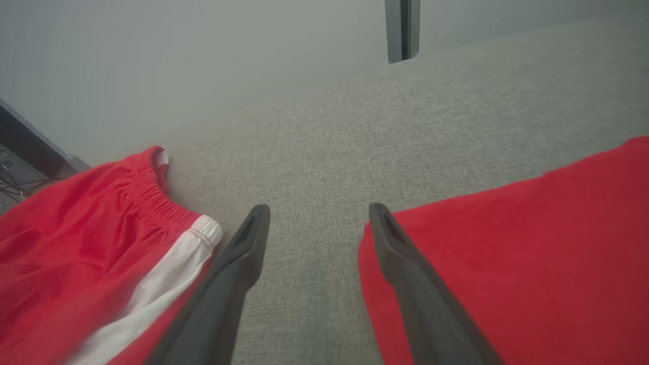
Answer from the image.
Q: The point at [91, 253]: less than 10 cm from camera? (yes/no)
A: no
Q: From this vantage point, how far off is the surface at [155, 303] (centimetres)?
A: 12.7 cm
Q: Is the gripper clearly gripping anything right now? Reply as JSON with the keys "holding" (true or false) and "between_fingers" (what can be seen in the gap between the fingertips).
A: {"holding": false, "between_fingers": "grey textured surface"}
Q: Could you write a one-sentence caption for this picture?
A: Two dark gripper fingers hover over a grey textured surface with red fabric on both sides.
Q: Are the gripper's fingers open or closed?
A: Open
